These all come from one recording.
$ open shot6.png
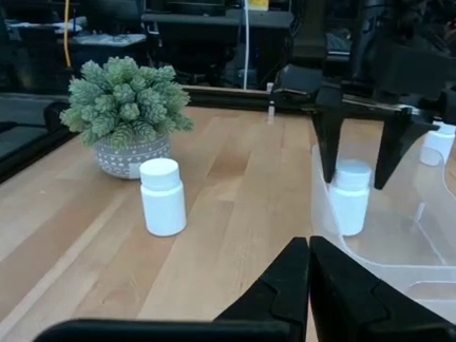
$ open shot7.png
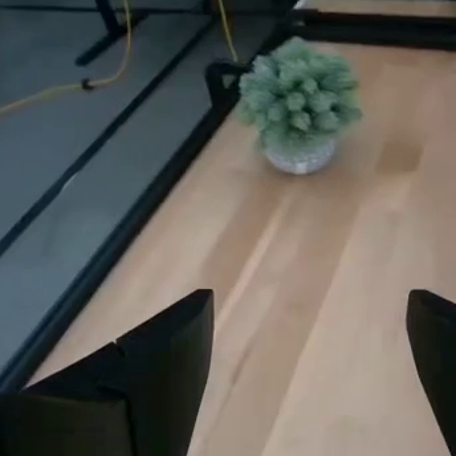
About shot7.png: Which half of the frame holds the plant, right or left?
right
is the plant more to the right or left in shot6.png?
left
